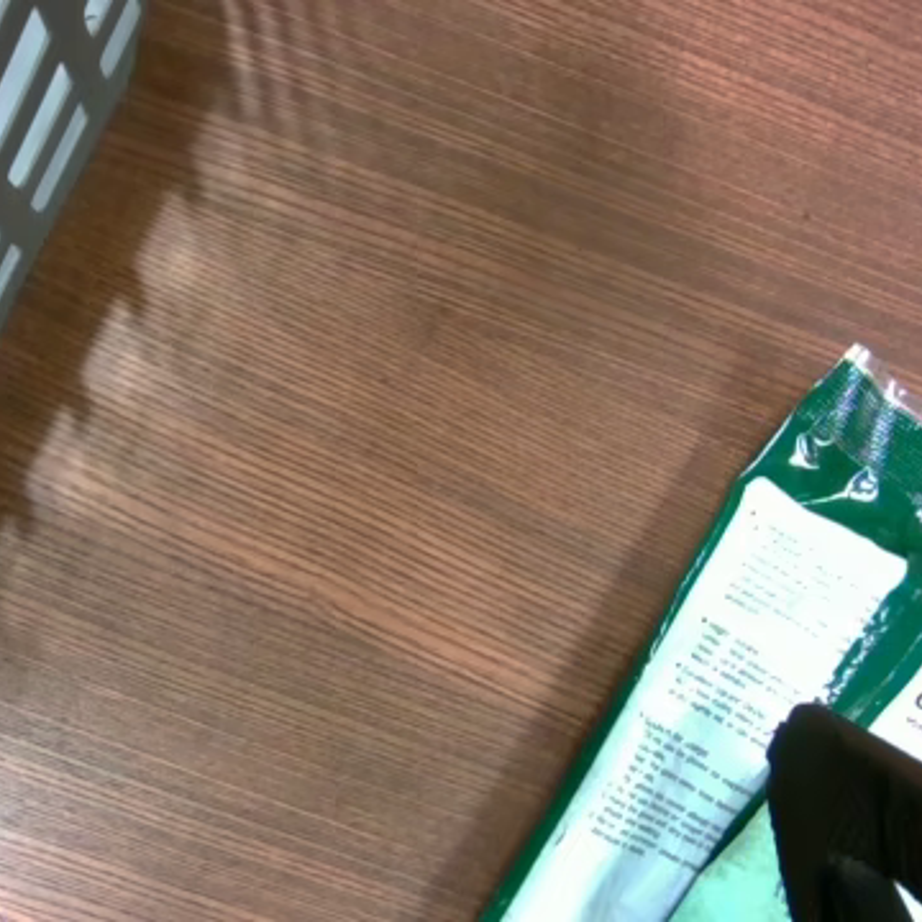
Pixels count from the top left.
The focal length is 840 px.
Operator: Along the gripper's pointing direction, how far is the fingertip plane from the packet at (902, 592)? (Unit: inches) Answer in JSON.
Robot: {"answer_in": 5.2}
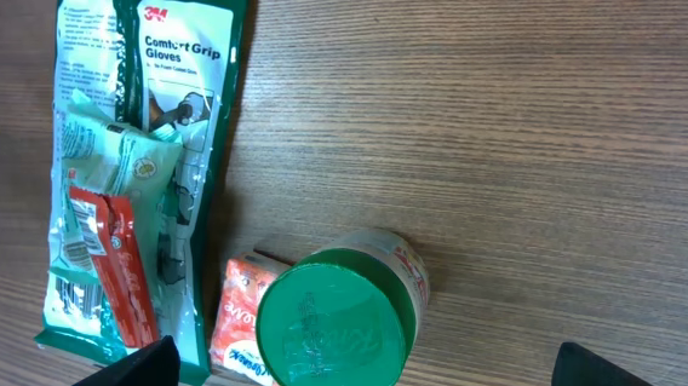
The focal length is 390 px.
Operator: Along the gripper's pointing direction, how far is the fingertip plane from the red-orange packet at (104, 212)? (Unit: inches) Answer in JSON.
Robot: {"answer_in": 4.4}
